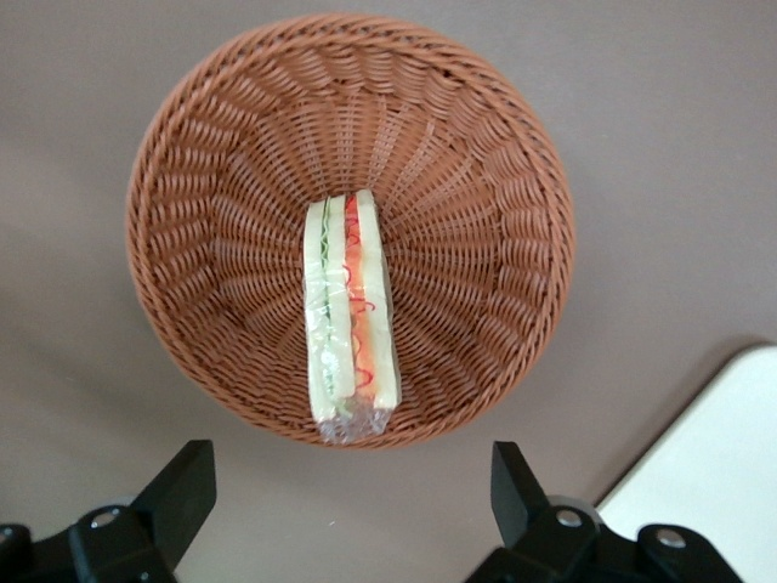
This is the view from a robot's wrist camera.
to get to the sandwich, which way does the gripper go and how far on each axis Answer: 13 millimeters left, then 18 millimeters up, then 117 millimeters forward.
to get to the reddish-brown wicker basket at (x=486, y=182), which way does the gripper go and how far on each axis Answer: 80 millimeters right, then 104 millimeters up, then 186 millimeters forward.
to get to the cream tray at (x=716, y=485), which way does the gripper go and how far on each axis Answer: 300 millimeters right, then 153 millimeters down, then 226 millimeters forward.
